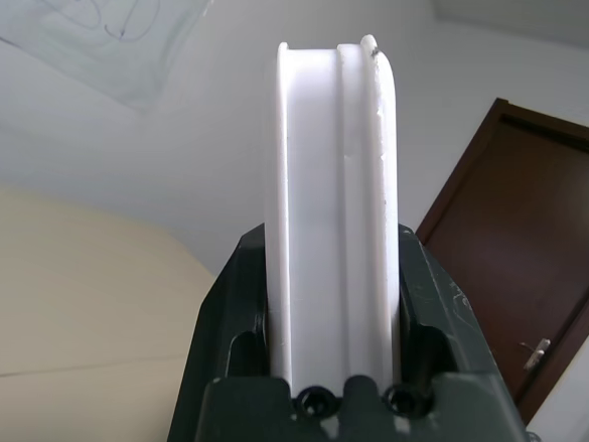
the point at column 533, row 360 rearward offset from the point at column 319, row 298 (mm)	1710
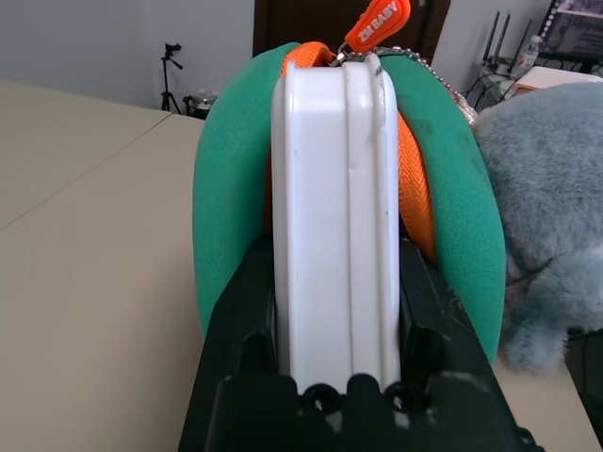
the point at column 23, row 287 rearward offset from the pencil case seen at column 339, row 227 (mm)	230
